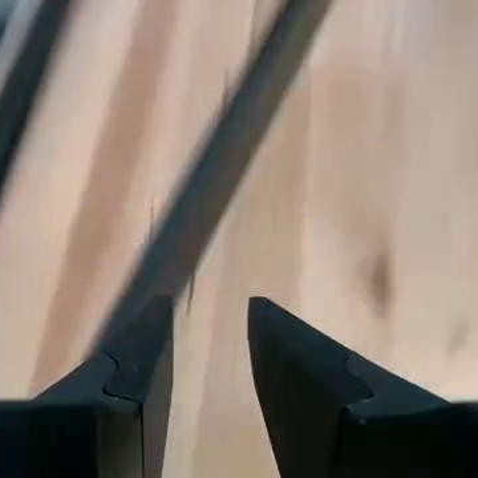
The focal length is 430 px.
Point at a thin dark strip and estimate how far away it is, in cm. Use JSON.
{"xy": [173, 252], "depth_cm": 23.9}
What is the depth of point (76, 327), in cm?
22.8
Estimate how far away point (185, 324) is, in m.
0.221
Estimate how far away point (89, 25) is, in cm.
33.3
